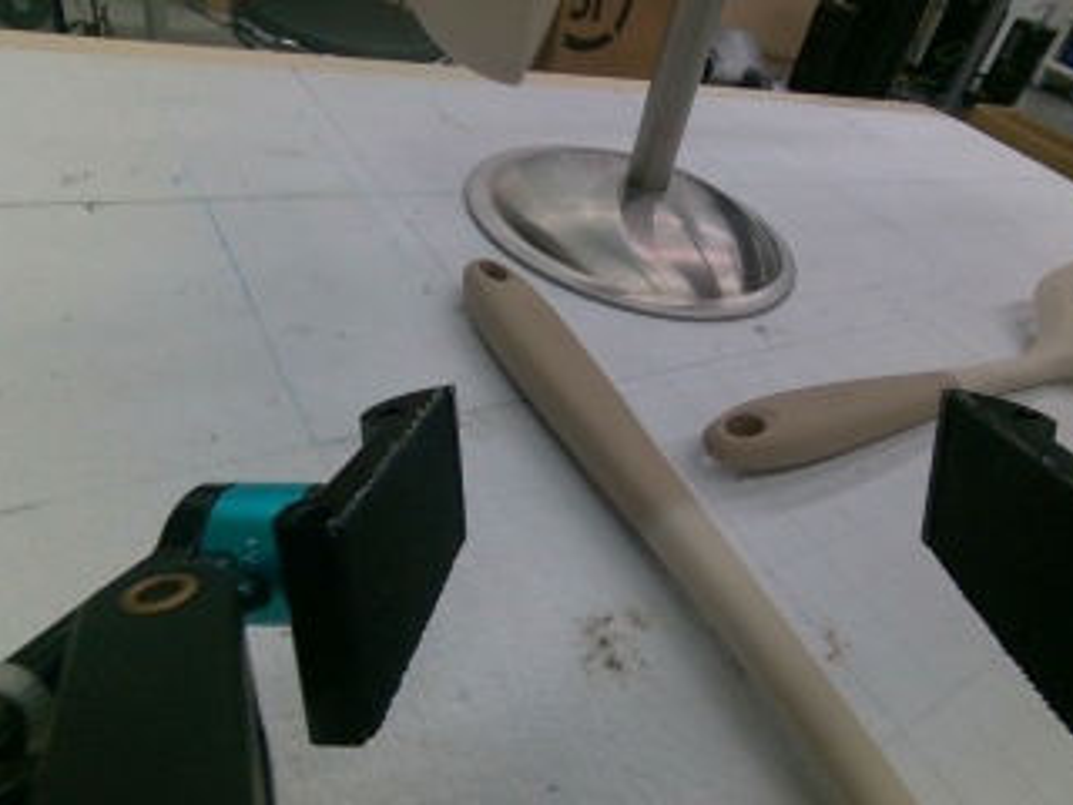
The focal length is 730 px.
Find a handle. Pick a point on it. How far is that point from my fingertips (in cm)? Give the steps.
Where the fingertips would meet: at (689, 449), depth ≈ 11.4 cm
Handle: at (782, 431), depth ≈ 21.1 cm
Forward = object depth - fingertip depth = 21.1 - 11.4 = 9.7 cm
Right of the fingertips ≈ 3.5 cm
Down from the fingertips ≈ 0.1 cm
Distance = √(forward² + right² + down²) = √(9.7² + 3.5² + 0.1²) = 10.3 cm
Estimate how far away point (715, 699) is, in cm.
15.7
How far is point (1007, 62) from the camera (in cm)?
345.6
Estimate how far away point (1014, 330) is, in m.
0.349
